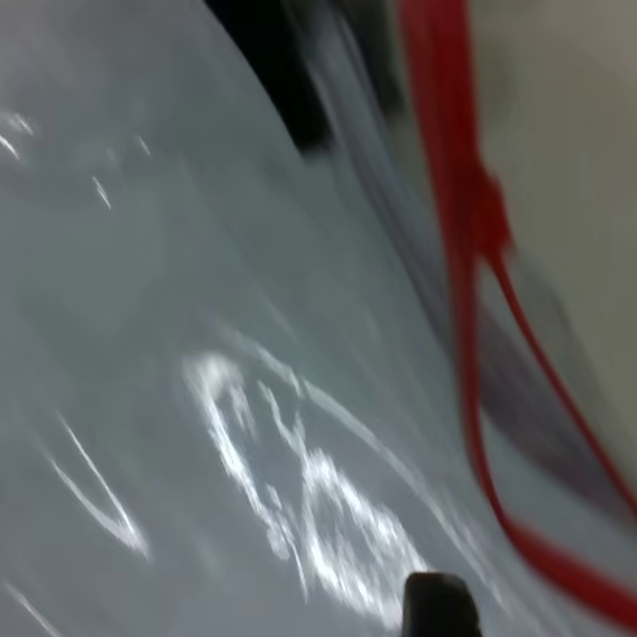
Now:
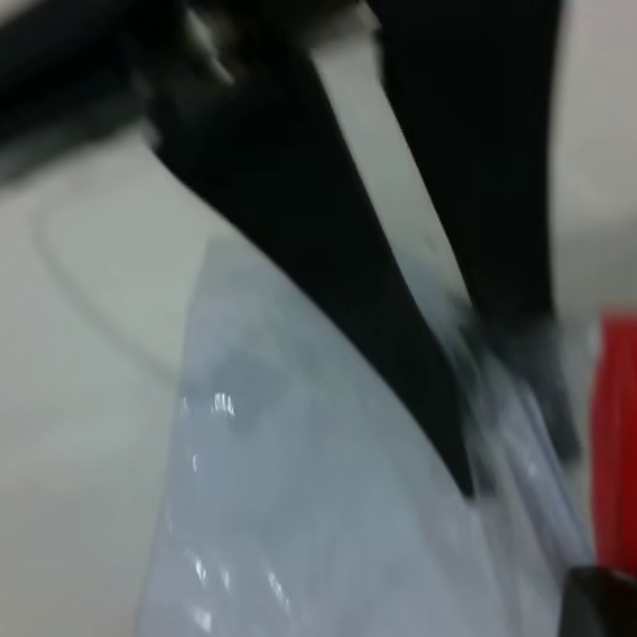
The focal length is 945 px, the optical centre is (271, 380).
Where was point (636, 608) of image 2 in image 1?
on the gripper
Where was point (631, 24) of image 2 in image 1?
out of view
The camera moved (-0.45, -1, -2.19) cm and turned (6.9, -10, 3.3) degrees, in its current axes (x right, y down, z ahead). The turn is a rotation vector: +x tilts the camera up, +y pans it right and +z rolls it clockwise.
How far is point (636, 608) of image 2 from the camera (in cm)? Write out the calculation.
Match in image 1: it moves with the camera, so can't triangulate
Depth ≈ 11.2 cm
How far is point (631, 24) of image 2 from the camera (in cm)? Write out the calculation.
Match in image 1: out of view, so can't triangulate
Depth ≈ 31.2 cm
